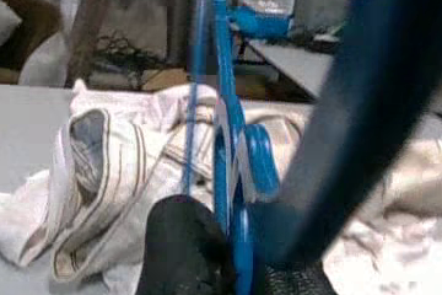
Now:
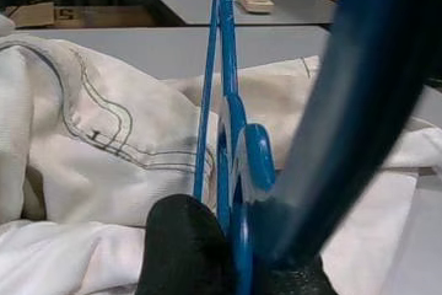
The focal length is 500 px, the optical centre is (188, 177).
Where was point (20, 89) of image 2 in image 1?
hidden
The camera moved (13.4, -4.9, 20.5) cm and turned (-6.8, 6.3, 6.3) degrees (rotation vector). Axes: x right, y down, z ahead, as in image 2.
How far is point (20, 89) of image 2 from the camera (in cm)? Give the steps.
In image 1: hidden, so can't triangulate
Depth ≈ 24.1 cm
